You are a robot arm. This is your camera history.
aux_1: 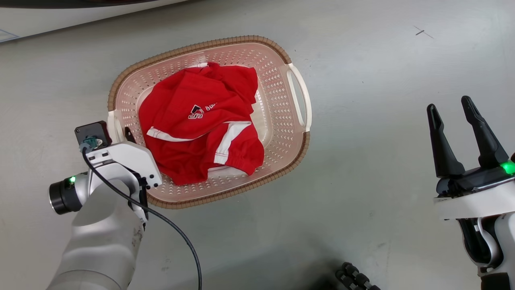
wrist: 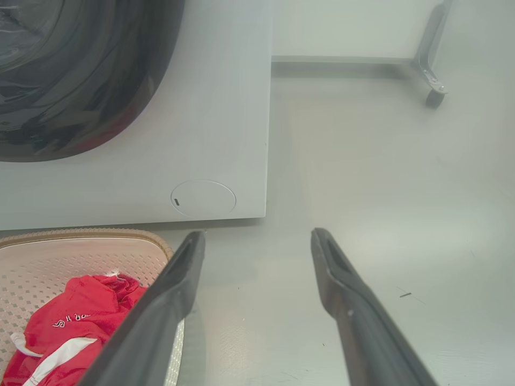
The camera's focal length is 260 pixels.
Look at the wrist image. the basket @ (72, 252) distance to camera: 0.387 meters
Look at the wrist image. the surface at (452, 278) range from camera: 0.400 meters
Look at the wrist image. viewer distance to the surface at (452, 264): 0.416 meters
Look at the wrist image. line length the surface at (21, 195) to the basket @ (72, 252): 0.152 meters
